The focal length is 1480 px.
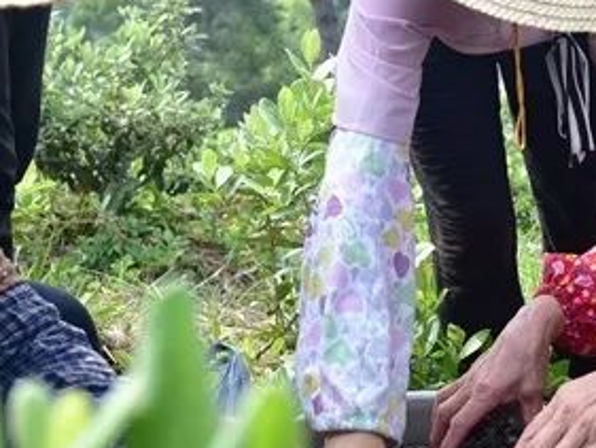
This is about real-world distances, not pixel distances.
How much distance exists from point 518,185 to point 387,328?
2.39 meters

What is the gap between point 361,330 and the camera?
1.82 meters

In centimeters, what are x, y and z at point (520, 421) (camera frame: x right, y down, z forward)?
(30, 27, 197)

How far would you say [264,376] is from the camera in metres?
2.77

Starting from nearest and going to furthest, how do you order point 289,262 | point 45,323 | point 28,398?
point 28,398, point 45,323, point 289,262

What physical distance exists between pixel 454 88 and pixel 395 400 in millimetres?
699

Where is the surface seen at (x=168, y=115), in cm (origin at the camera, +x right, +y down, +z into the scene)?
(-33, -28, 398)

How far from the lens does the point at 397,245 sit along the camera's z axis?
190cm

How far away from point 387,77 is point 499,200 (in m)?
0.62

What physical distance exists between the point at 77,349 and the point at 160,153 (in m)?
2.30

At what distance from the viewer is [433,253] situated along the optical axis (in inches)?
105

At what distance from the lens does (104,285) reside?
3.56m

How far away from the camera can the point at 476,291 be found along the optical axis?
262cm

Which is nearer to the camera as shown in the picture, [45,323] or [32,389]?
[32,389]

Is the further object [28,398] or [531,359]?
[531,359]

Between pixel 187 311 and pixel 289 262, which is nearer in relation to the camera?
pixel 187 311

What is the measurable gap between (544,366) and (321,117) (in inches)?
46.0

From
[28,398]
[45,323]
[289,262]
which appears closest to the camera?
[28,398]

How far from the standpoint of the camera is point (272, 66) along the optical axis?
24.2 ft

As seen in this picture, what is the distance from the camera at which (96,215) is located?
3.93 metres

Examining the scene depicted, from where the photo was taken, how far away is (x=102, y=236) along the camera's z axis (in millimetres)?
3784

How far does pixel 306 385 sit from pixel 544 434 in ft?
1.09

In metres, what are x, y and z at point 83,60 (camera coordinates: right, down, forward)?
(-0.59, -0.45, 4.27)
